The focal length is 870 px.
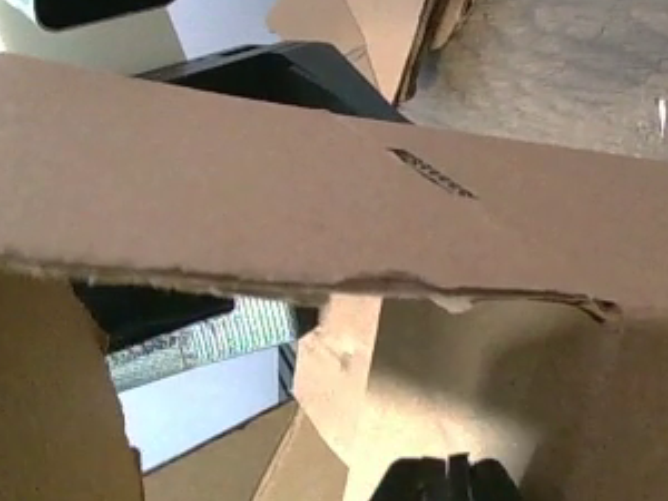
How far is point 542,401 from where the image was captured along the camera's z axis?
0.306 feet

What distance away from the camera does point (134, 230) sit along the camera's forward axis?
7.5 cm

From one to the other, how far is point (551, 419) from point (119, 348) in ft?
0.41

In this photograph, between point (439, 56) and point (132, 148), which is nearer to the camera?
point (132, 148)

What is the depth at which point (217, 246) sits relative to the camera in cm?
7.6

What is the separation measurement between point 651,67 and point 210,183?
0.623 feet

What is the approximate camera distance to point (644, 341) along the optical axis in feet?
0.27

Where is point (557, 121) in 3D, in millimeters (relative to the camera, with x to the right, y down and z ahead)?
(79, -46, 299)

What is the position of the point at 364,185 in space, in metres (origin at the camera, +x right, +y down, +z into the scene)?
(0.004, -0.008, 0.103)

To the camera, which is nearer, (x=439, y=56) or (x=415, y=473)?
(x=415, y=473)

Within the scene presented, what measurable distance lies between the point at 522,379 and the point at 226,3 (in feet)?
2.25

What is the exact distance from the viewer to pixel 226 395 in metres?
0.85

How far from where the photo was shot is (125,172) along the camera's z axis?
90mm

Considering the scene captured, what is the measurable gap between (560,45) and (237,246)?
24.3 cm

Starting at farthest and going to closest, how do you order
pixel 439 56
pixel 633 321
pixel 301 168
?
pixel 439 56 > pixel 301 168 > pixel 633 321

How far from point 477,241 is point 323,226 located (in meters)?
0.02

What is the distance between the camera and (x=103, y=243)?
0.07 metres

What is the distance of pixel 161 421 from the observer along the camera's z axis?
32.87 inches

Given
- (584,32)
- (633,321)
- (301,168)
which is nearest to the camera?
(633,321)

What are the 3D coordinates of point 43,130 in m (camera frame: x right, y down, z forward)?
(-0.031, -0.013, 0.098)

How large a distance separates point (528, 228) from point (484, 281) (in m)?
0.02

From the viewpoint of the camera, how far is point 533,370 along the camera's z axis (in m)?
0.10

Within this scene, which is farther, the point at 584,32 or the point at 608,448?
the point at 584,32
